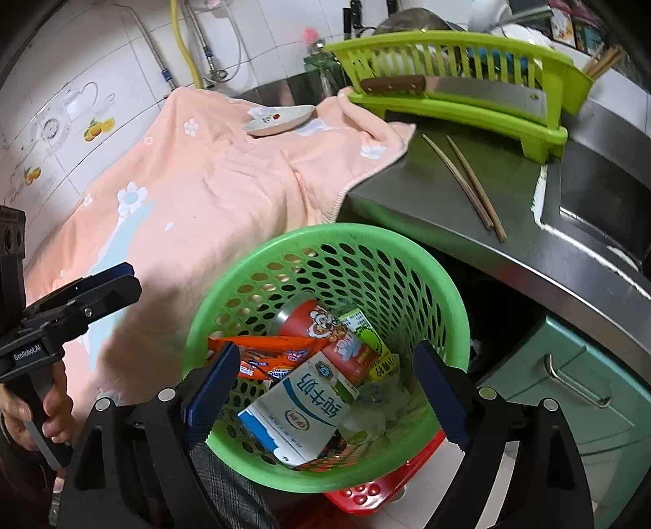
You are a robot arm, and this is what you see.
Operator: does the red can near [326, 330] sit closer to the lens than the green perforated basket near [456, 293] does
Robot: No
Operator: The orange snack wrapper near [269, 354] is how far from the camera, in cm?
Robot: The depth is 23.0 centimeters.
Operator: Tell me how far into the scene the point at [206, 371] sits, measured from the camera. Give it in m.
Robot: That's 0.086 meters.
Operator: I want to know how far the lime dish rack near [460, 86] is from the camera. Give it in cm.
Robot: Approximately 22.7 centimeters.
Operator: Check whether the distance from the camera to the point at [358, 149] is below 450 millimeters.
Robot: Yes
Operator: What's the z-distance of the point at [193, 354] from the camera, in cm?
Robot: Around 22.5 centimeters.
